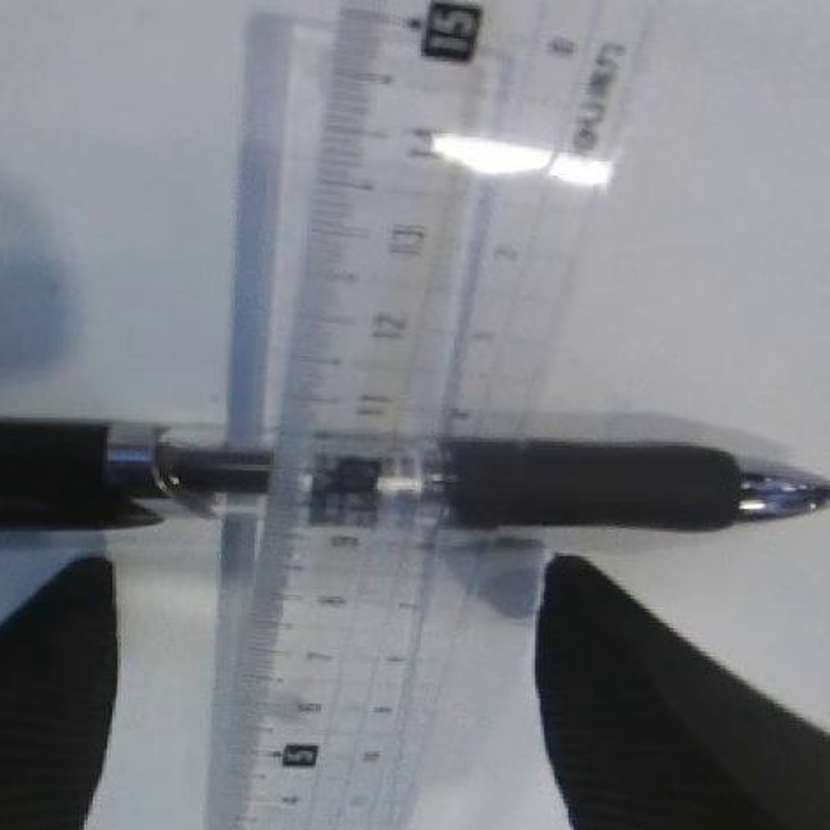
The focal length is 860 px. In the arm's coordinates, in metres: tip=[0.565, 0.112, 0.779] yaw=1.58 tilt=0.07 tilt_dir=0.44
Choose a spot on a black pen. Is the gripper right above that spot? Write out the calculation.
Black pen: at (576, 486)
Going straight down, the gripper lands at: (328, 617)
Error right in the picture: about 0.032 m
Error up in the picture: about 0.021 m
Picture right, in the arm's axes = (cos(yaw), sin(yaw)) = (cos(1.58), sin(1.58)) = (-0.009, 1.000)
Picture up, in the arm's axes = (-sin(yaw), cos(yaw)) = (-1.000, -0.009)
Move = error right * picture right + error up * picture up = 0.032 * (-0.009, 1.000) + 0.021 * (-1.000, -0.009) = (-0.021, 0.032) m
Target = tip + move = (0.565, 0.112) + (-0.021, 0.032) = (0.544, 0.144) m
Length of the move = sqrt((-0.021)^2 + 0.032^2) = 0.038 m
Lined up (within 0.02 m)? 0.038 >= 0.02, so no
